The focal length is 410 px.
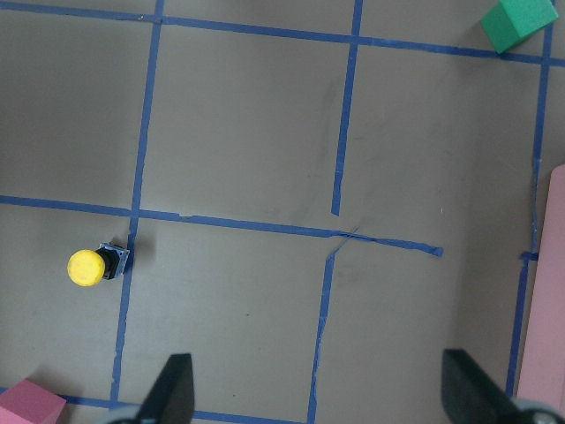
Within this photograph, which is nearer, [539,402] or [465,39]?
[539,402]

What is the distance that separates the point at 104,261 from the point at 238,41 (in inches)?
11.89

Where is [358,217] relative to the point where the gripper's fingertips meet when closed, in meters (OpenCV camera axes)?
(0.080, -0.053, 0.339)

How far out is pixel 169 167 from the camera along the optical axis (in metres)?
0.500

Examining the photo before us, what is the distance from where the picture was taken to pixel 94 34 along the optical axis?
1.637ft

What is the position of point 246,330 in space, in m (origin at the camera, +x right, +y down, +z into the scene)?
(-0.045, 0.143, 0.501)

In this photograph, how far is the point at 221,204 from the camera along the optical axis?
50.0 centimetres

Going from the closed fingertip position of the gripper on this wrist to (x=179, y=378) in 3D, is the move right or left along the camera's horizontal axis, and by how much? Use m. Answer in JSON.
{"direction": "left", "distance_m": 0.045}

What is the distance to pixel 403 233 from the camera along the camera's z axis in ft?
1.639

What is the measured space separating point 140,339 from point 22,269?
169 millimetres

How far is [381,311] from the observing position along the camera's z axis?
1.642 ft

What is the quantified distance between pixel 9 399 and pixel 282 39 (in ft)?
1.711

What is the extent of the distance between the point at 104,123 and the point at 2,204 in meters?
0.162

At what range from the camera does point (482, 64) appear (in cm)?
49.8

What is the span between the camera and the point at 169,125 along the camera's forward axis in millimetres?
499

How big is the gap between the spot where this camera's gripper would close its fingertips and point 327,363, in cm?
36.5

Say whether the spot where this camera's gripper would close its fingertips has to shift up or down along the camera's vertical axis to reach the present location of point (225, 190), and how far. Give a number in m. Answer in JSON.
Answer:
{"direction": "up", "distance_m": 0.086}

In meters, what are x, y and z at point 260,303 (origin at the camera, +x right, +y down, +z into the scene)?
(-0.028, 0.110, 0.501)

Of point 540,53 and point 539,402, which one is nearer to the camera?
point 539,402

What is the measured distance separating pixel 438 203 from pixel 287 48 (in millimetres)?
264

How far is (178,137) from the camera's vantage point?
0.500 metres

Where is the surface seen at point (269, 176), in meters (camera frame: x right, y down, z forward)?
(-0.017, -0.045, 0.500)

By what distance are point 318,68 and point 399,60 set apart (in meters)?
0.099

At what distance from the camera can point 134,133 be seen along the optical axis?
50.0 cm
